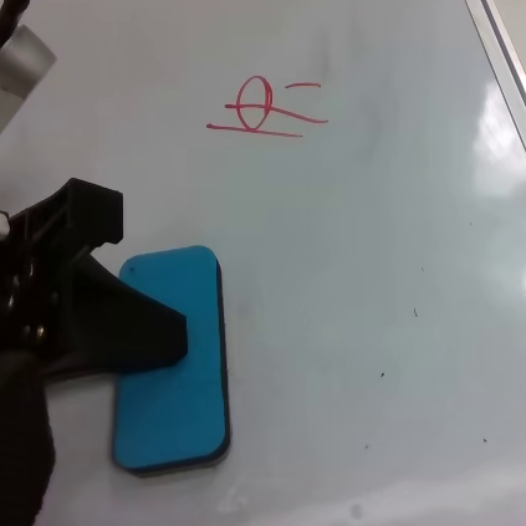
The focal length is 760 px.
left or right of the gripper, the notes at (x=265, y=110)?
left

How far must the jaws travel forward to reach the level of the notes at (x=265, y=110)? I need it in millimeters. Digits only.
379

